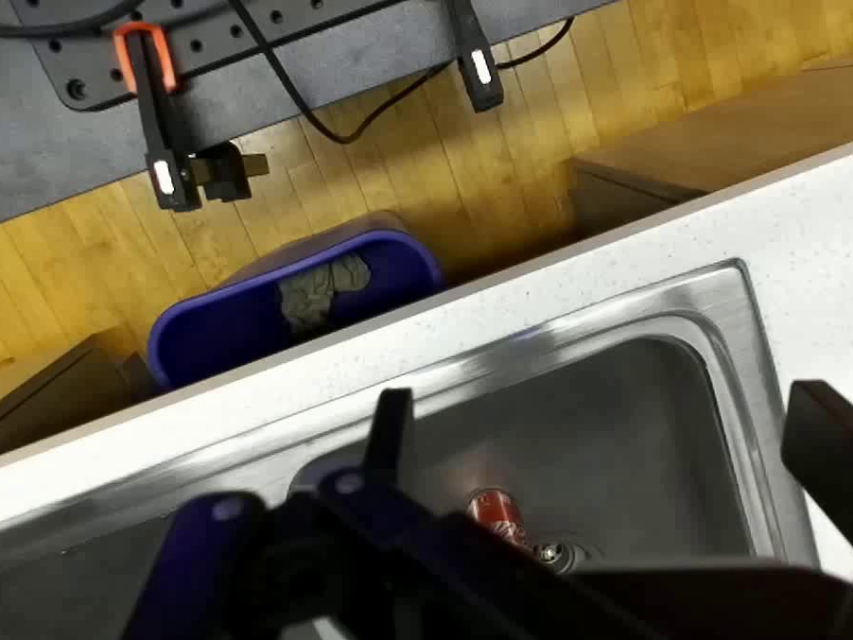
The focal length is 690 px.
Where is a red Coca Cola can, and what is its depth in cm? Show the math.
Location: (490, 507)
Edges: (473, 495), (525, 529)
Size in the image = √((525 - 473)² + (529 - 495)²) = 62 px
Actual size ≈ 6.5 cm
Distance = focal length × actual size / size in the image = 690 × 6.5 / 62 = 72.3 cm
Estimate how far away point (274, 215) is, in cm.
131.7
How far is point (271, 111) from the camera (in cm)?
41.0
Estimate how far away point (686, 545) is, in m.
0.714
